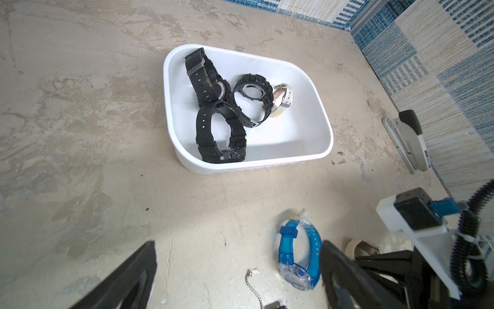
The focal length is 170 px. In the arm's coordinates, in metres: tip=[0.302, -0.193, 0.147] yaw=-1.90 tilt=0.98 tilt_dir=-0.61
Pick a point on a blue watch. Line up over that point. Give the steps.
Blue watch: at (302, 278)
Spot straight below the gripper: (197, 244)
Error right in the image ≈ 0.119 m
Error up in the image ≈ -0.035 m
Image right, in the arm's axes = (cos(yaw), sin(yaw)) = (cos(-1.90), sin(-1.90)) = (-0.323, -0.946)
Image up, in the arm's axes = (-sin(yaw), cos(yaw)) = (0.946, -0.323)
Move = error right · image right + error up · image up = 0.119 · (-0.323, -0.946) + (-0.035) · (0.946, -0.323) = (-0.072, -0.101) m
Goal = tip + move = (0.302, -0.193) + (-0.072, -0.101) = (0.230, -0.294) m
Length of the move = √((-0.072)² + (-0.101)²) = 0.124 m
Lined up before the move (within 0.02 m)? 0.124 ≥ 0.02, so no
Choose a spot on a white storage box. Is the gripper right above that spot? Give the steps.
White storage box: at (294, 137)
Spot straight below the gripper: (197, 244)
Error right in the image ≈ 0.162 m
Error up in the image ≈ 0.164 m
Image right, in the arm's axes = (cos(yaw), sin(yaw)) = (cos(-1.90), sin(-1.90)) = (-0.323, -0.946)
Image up, in the arm's axes = (-sin(yaw), cos(yaw)) = (0.946, -0.323)
Move = error right · image right + error up · image up = 0.162 · (-0.323, -0.946) + 0.164 · (0.946, -0.323) = (0.103, -0.206) m
Goal = tip + move = (0.302, -0.193) + (0.103, -0.206) = (0.405, -0.399) m
Length of the move = √(0.103² + (-0.206)²) = 0.230 m
Lined up (within 0.02 m)? 0.230 ≥ 0.02, so no
